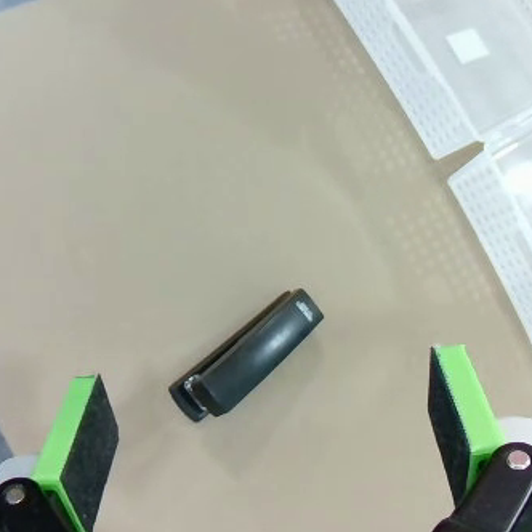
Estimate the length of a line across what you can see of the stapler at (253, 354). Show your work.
True size ≈ 12.1 cm
Edges: (182, 412), (314, 305)
Size in pixels = √((314 − 182)² + (412 − 305)²) = 170 px
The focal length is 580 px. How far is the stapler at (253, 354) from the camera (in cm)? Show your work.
Depth = focal length × true size ÷ size in pixels = 580 × 12.1 ÷ 170 = 41.3 cm
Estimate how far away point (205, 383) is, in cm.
35.7
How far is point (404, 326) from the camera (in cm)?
46.8
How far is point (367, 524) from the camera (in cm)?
40.8
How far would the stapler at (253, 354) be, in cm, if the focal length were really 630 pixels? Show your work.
Depth = focal length × true size ÷ size in pixels = 630 × 12.1 ÷ 170 = 44.8 cm
